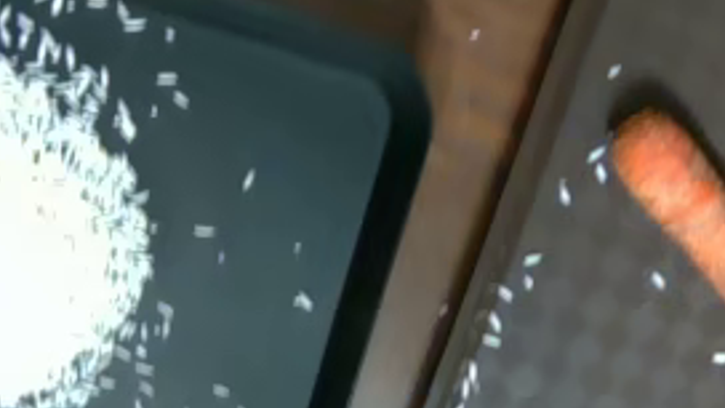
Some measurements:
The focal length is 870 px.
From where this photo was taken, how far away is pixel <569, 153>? 12.1in
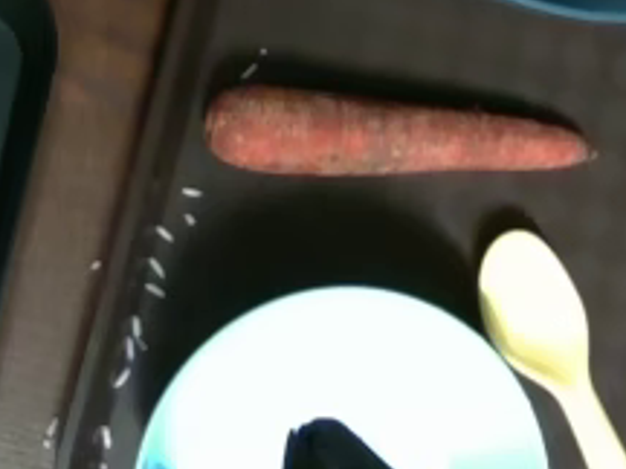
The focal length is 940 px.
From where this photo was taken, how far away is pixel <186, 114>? 11.9in
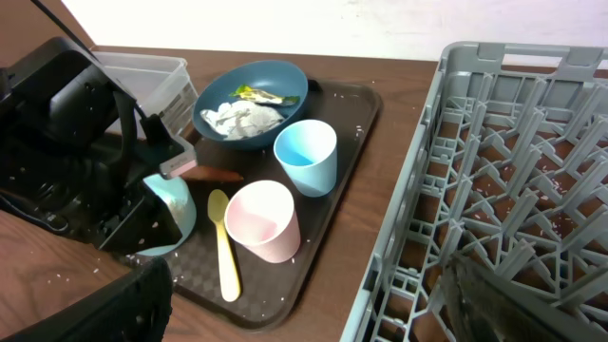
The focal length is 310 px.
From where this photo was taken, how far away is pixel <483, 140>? 16.1in
